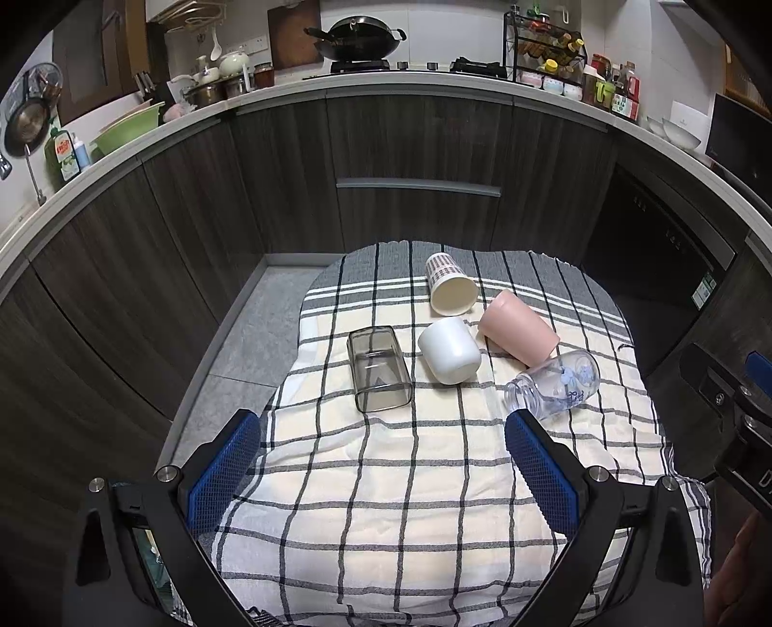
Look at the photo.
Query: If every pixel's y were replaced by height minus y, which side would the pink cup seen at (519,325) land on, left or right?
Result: Right.
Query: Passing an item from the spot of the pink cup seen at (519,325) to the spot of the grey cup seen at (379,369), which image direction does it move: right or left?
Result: Left.
